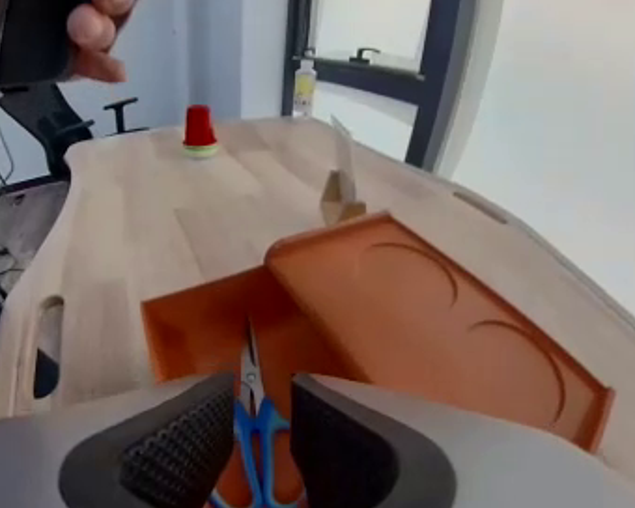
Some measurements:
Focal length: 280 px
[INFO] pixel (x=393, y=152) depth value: 1.042m
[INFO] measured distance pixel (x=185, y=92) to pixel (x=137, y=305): 1.965m
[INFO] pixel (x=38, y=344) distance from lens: 0.182m
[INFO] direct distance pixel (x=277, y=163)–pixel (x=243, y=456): 0.499m
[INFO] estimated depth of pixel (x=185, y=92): 1.640m
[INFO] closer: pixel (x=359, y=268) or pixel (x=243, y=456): Pixel (x=243, y=456)
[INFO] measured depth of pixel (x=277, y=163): 0.544m
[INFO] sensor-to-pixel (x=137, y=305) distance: 0.236m
